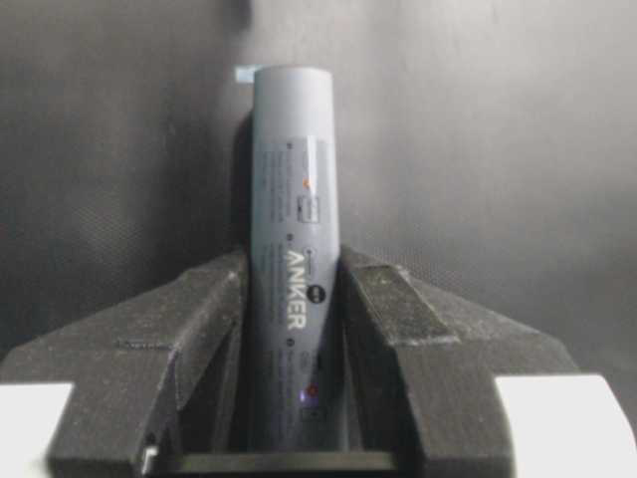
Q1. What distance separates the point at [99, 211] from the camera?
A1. Roughly 142 millimetres.

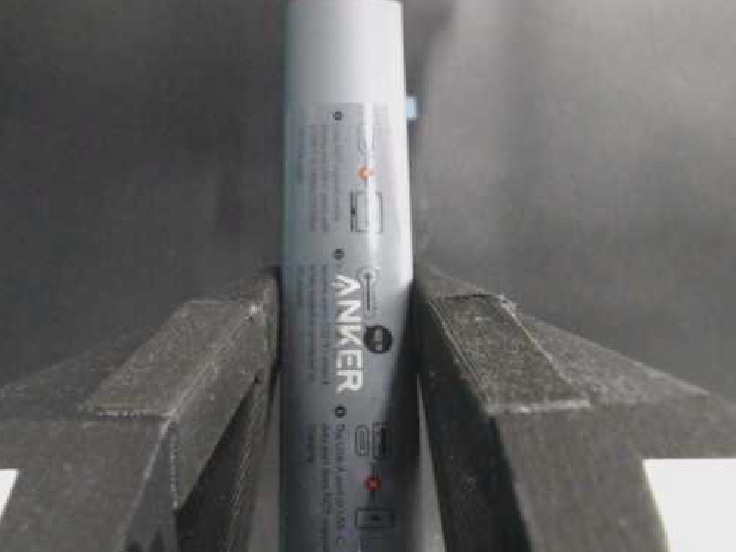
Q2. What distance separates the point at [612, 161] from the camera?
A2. Roughly 214 millimetres.

